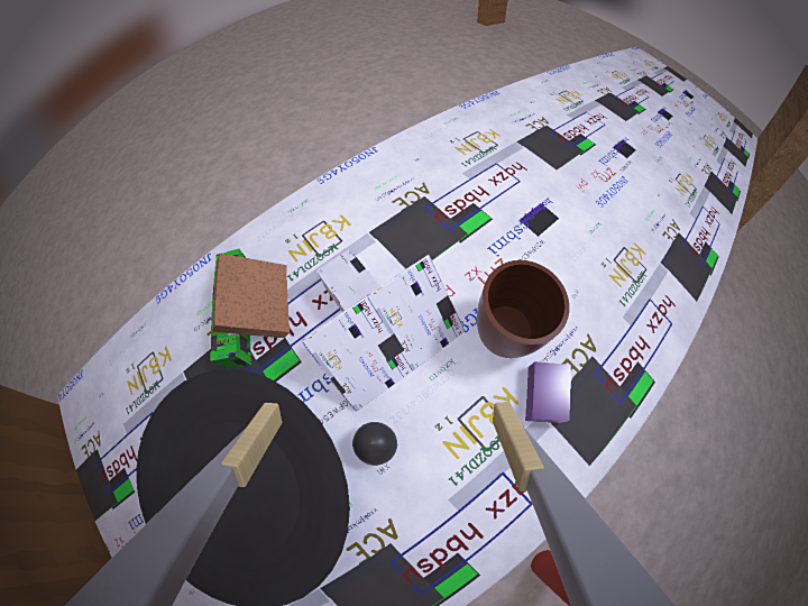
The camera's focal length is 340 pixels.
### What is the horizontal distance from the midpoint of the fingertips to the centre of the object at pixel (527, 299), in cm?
~14.9 cm

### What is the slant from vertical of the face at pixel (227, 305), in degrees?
~50 degrees

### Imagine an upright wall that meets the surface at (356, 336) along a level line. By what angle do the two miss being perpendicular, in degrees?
~46 degrees

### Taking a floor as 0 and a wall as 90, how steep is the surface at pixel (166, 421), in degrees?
~24 degrees

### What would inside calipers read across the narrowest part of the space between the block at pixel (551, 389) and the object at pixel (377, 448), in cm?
~12.4 cm

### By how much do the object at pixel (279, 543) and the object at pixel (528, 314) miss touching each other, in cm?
~16.5 cm

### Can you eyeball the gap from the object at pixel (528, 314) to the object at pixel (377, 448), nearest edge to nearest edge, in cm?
~11.6 cm

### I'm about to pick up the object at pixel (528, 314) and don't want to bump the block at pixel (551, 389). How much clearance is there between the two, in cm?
~0.9 cm

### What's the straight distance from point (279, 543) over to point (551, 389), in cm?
~30.1 cm

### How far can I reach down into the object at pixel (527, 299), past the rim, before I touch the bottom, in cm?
~7.3 cm

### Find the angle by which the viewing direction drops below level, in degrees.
~66 degrees

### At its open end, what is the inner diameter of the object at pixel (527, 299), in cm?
~6.9 cm

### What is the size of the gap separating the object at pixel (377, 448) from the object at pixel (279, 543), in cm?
~1.4 cm

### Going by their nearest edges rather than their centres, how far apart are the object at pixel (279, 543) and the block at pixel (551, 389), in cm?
~17.4 cm

